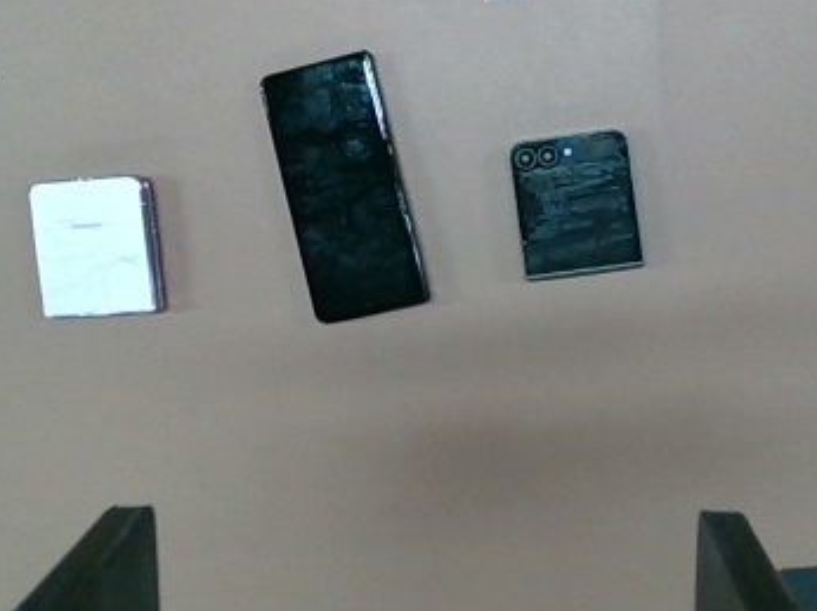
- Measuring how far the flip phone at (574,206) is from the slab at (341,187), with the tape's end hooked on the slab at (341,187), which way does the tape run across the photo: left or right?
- right
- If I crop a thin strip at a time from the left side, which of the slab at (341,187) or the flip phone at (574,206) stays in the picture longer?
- the flip phone
